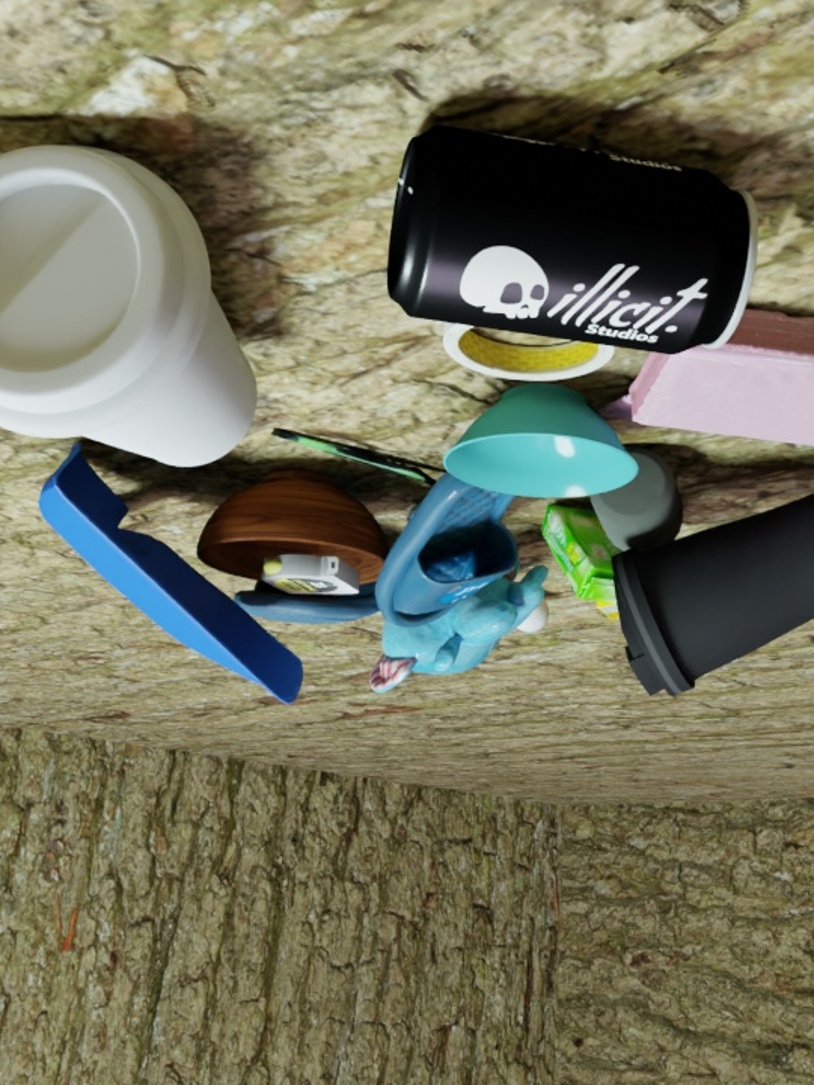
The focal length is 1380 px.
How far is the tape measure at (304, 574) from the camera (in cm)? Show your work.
Edges: (262, 572), (357, 577)
Real span ≈ 7.1 cm
Span in the image = sqrt((357 - 262)^2 + (577 - 572)^2) = 95 px
Depth = focal length * real span / span in the image = 1380 * 7.1 / 95 = 103.1 cm
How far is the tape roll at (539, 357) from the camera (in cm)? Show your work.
Edges: (443, 340), (607, 362)
Real span ≈ 9.1 cm
Span in the image = sqrt((607 - 443)^2 + (362 - 340)^2) = 165 px
Depth = focal length * real span / span in the image = 1380 * 9.1 / 165 = 76.1 cm
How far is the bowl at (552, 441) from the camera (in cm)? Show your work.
Edges: (444, 465), (637, 465)
Real span ≈ 12.2 cm
Span in the image = 637 - 444 = 193 px
Depth = focal length * real span / span in the image = 1380 * 12.2 / 193 = 87.2 cm
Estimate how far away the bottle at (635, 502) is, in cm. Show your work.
Edges: (631, 450), (671, 541)
Real span ≈ 7.1 cm
Span in the image = sqrt((671 - 631)^2 + (541 - 450)^2) = 99 px
Depth = focal length * real span / span in the image = 1380 * 7.1 / 99 = 99.0 cm
